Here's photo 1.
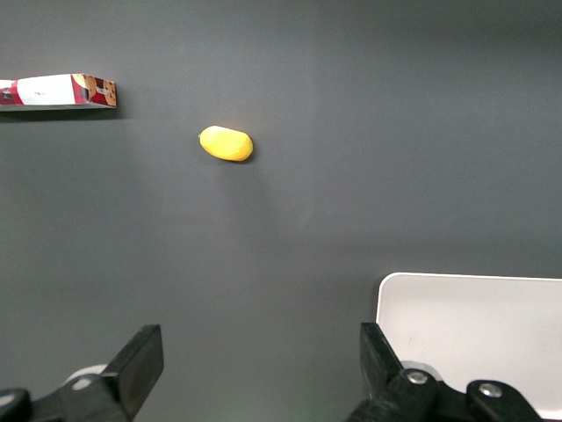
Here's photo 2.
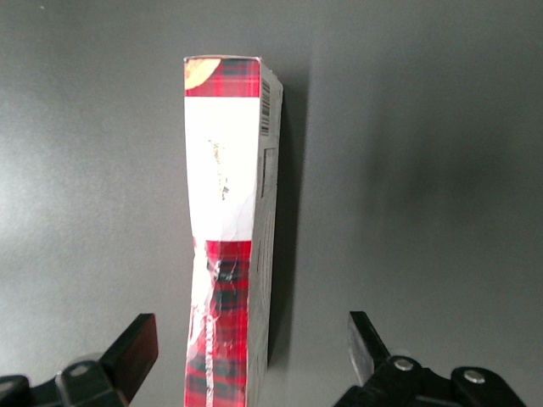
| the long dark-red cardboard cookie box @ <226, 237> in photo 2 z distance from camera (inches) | 6.9 |
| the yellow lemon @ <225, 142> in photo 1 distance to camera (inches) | 21.2 |
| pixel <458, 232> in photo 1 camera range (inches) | 23.0 |
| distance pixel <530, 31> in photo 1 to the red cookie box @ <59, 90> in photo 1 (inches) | 28.0 |
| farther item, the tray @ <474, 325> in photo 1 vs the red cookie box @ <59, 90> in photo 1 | tray |
